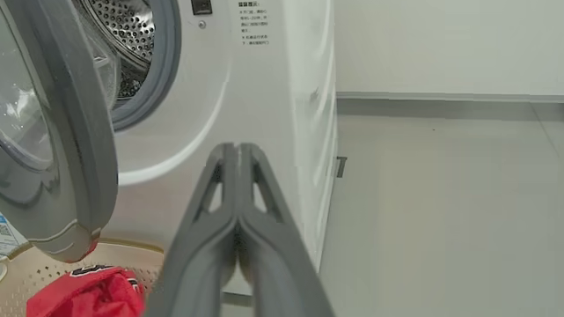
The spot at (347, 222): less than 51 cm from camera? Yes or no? no
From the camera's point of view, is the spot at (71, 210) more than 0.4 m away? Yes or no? no
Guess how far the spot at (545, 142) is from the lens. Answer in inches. around 39.1 in
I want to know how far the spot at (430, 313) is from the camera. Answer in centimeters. around 64.1 cm
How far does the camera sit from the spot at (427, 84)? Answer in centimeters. around 102.3 cm
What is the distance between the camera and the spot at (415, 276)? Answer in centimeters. around 70.0 cm
